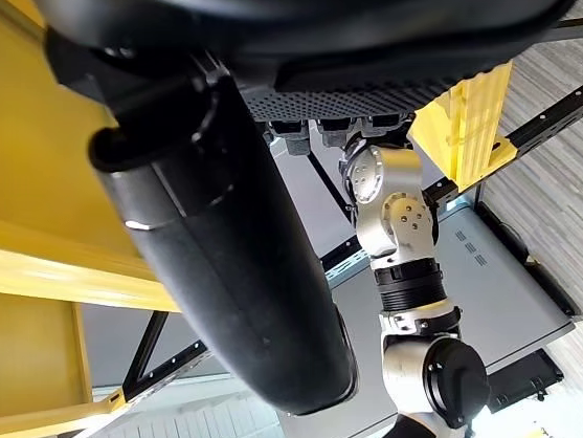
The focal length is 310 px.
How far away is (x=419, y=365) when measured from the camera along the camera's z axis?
0.279 meters

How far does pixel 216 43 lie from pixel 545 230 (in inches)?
69.70

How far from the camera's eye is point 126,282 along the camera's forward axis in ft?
0.872

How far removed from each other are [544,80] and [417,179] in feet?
3.153

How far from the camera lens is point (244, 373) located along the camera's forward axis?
72 millimetres

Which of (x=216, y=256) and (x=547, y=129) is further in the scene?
(x=547, y=129)

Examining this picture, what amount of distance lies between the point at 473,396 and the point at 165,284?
1.042ft

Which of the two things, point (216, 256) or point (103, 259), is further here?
point (103, 259)

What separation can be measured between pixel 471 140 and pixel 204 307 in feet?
1.165

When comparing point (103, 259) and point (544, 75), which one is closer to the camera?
point (103, 259)

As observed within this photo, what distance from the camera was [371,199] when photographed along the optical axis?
0.324 metres

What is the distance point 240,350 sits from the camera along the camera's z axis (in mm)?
68

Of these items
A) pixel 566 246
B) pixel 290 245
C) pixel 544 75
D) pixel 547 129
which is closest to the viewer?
pixel 290 245

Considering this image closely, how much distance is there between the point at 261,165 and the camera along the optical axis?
5.9cm

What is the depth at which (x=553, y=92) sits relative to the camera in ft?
3.094

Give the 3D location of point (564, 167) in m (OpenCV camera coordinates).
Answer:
(0.959, -0.181, 1.082)

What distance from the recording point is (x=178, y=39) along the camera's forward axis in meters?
0.048

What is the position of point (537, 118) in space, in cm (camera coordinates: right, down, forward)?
(34.7, -14.1, 44.0)

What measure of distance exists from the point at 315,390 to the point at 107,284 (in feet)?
0.777

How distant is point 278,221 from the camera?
0.063 meters

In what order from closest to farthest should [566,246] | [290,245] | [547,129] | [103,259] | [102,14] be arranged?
[102,14], [290,245], [103,259], [547,129], [566,246]

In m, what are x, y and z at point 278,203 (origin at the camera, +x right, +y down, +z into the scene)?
(-0.002, -0.003, 0.063)

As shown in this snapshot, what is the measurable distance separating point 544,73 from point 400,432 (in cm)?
111.3
